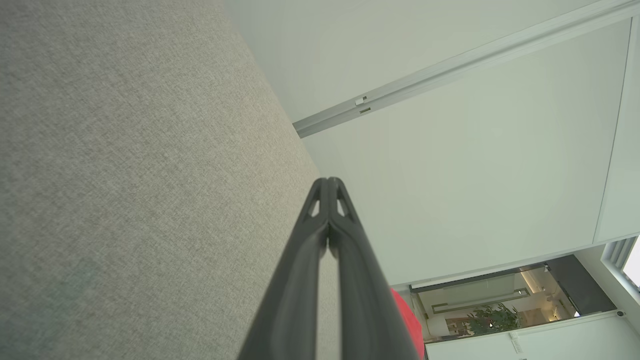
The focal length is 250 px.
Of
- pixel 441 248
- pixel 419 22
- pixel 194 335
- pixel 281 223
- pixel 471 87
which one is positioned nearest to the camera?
pixel 194 335

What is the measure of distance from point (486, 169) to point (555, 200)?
0.34 meters

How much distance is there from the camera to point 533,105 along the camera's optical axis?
2.350 ft

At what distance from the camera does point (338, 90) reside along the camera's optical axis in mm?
733

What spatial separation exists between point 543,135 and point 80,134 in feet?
3.54

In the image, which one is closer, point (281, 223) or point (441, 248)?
point (281, 223)

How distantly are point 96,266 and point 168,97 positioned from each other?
5.36 inches

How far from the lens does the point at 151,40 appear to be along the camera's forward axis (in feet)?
0.66

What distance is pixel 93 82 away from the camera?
0.15 meters

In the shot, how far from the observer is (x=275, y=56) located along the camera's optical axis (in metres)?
0.69

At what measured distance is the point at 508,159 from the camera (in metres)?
0.82

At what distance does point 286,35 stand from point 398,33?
0.30 metres

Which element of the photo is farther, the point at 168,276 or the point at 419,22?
the point at 419,22

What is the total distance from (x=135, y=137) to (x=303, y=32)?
23.74 inches

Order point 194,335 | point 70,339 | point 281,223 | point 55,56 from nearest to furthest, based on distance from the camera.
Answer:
point 70,339
point 55,56
point 194,335
point 281,223

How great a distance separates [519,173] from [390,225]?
507 millimetres

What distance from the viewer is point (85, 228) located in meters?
0.13

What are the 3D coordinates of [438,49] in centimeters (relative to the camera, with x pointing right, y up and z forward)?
(32.5, 33.3, 65.1)

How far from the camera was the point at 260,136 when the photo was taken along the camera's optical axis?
0.32 metres

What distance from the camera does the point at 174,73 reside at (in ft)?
0.70

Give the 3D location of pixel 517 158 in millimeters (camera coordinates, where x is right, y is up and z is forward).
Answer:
(682, 46, 818)

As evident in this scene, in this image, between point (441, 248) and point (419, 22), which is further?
point (441, 248)

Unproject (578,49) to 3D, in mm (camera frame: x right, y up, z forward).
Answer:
(709, 335, 620)
